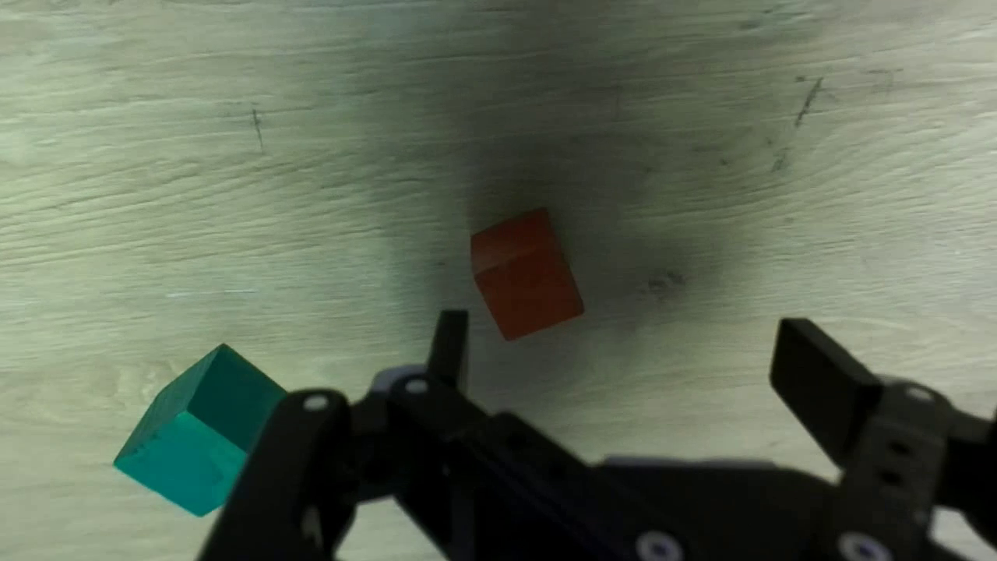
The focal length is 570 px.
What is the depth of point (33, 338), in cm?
28.2
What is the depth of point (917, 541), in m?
0.071
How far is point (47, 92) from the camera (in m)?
0.229
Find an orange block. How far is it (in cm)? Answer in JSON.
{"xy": [530, 284], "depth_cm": 24.3}
